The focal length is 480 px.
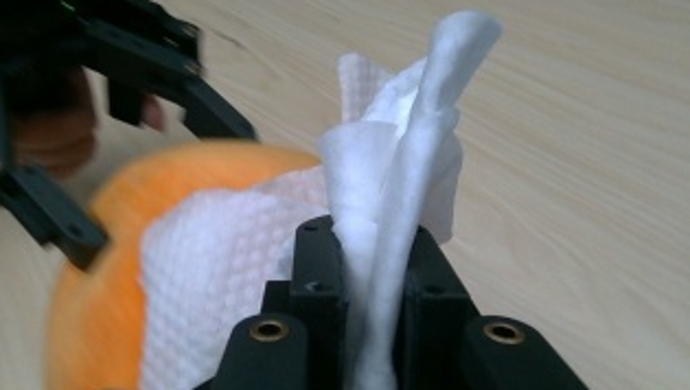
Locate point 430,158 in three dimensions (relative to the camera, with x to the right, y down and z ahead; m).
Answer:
(0.016, -0.007, 0.093)

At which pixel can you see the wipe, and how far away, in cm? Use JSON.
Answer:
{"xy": [388, 253], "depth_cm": 8.5}

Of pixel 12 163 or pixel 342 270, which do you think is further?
pixel 12 163

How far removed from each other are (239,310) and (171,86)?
13.8cm

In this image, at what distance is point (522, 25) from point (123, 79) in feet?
0.990

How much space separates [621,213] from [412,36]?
0.690 ft

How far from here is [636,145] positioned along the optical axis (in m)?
0.275

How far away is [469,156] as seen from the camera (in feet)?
0.917

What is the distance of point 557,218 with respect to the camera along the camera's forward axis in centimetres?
24.2

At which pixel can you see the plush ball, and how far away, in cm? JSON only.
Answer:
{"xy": [106, 307], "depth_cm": 13.0}

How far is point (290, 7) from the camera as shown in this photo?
1.454ft

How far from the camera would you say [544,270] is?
221mm

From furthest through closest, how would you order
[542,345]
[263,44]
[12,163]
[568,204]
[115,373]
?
1. [263,44]
2. [568,204]
3. [12,163]
4. [115,373]
5. [542,345]

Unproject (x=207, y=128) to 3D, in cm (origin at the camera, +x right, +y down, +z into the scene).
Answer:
(-5.8, -2.8, 19.6)

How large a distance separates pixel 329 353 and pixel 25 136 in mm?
195

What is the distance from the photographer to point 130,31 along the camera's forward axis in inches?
8.05

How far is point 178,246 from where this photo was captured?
100 mm

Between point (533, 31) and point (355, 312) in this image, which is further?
point (533, 31)

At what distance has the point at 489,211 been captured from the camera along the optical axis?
0.816ft
